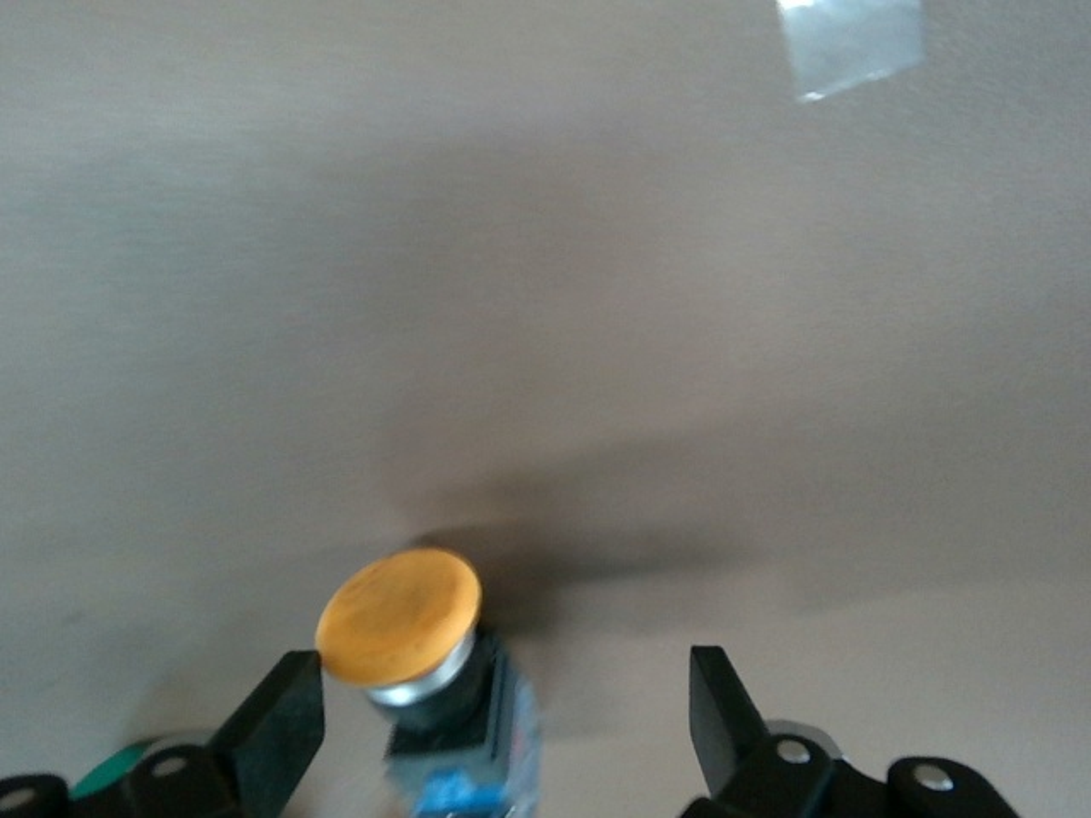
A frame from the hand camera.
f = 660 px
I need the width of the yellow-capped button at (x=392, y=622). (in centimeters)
4.0
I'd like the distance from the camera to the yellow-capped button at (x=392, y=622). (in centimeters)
15.2
